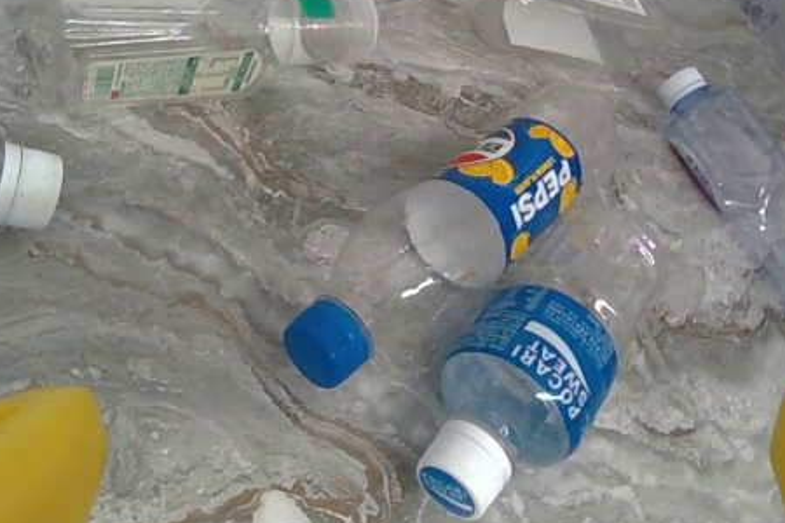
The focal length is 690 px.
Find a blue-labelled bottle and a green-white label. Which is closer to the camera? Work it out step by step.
Blue-labelled bottle: at (416, 269), depth ~ 27.7 cm
Green-white label: at (215, 74), depth ~ 31.4 cm
Depths: 27.7 < 31.4
Answer: blue-labelled bottle
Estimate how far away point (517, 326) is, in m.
0.27
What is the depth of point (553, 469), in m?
0.31
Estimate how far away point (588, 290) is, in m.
0.30
